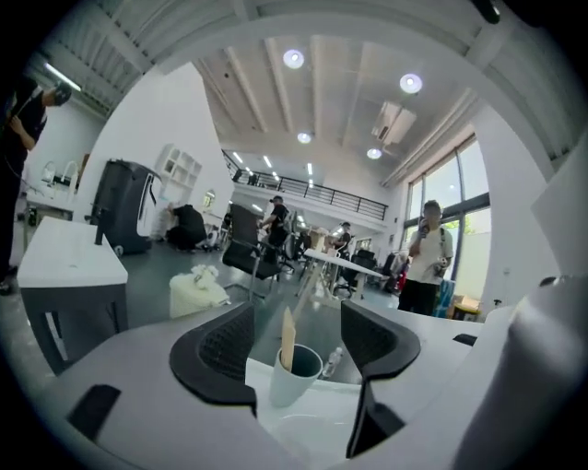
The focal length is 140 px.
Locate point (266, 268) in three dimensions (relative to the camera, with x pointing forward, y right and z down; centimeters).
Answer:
(140.9, -28.2, 34.9)

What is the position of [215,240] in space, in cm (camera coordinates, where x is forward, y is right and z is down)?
(326.5, -198.8, 15.1)

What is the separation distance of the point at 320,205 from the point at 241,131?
581.3 cm

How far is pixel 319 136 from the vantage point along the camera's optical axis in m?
5.753

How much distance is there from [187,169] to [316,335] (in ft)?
12.585

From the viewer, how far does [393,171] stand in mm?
4565

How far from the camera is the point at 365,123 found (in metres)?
4.015

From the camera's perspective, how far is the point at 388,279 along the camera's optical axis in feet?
13.213

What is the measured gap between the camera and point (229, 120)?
5.347 metres

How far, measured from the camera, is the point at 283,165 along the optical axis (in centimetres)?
681.4

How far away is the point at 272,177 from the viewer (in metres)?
6.866

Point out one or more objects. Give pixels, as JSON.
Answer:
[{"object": "cup", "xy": [297, 375]}, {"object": "toothbrush", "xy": [287, 334]}]

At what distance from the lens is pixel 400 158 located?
13.798 feet

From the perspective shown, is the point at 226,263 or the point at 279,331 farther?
the point at 226,263

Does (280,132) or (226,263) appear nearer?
(226,263)

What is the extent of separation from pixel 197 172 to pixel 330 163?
5413 mm

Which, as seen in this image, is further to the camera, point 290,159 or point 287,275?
point 290,159

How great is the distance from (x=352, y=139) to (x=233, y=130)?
5.928m
